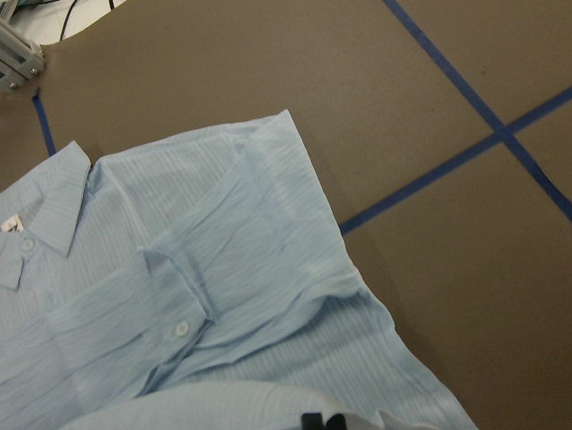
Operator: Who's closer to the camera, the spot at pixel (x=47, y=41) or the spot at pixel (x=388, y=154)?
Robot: the spot at pixel (x=388, y=154)
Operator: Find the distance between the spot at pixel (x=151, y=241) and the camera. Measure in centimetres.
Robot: 41.1 centimetres
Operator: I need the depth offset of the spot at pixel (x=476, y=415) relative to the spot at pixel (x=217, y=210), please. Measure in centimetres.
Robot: -10.4 centimetres
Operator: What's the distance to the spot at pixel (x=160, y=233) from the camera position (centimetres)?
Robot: 41.1 centimetres
